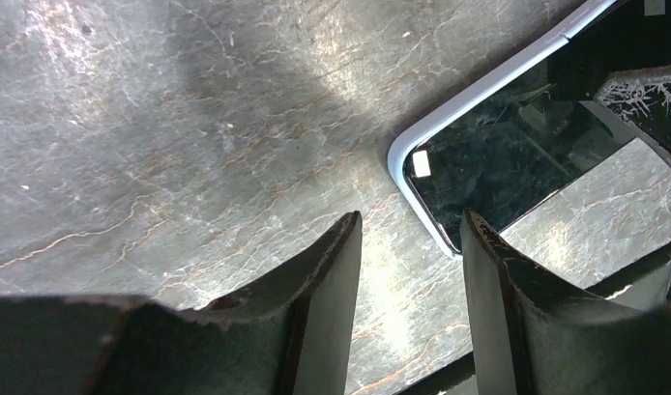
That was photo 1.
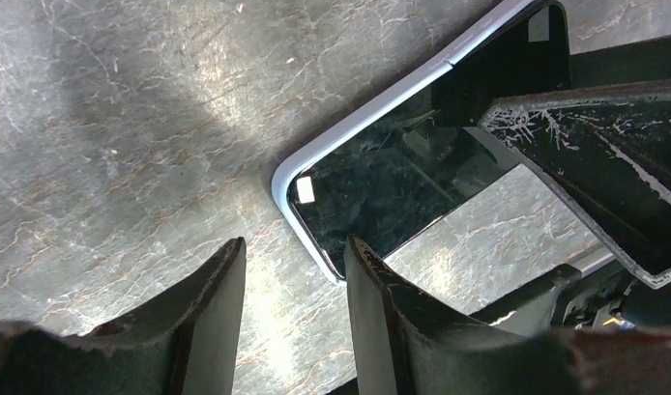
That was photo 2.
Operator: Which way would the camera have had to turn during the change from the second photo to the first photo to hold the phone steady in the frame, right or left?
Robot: right
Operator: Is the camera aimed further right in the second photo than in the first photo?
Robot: yes
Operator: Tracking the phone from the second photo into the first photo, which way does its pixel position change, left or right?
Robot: right
